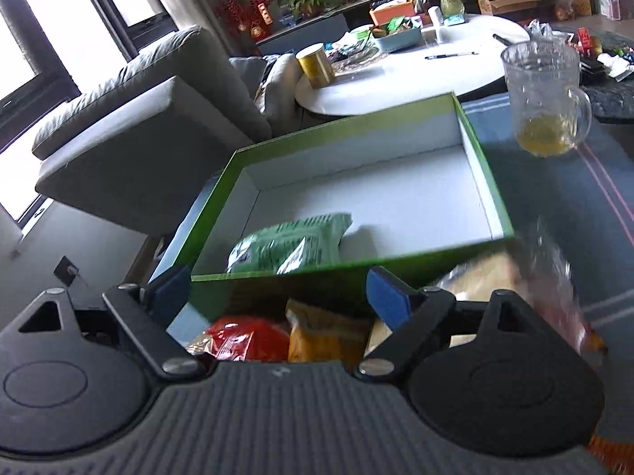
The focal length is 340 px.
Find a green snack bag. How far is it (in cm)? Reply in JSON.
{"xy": [293, 246], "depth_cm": 28.4}
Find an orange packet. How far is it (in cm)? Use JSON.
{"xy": [320, 332], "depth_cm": 20.5}
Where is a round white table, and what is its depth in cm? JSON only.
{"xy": [401, 80], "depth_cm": 77.0}
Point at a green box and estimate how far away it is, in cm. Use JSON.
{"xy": [491, 189], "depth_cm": 20.4}
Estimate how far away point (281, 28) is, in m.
2.320
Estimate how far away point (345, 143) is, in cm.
38.8
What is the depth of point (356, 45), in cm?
104.8
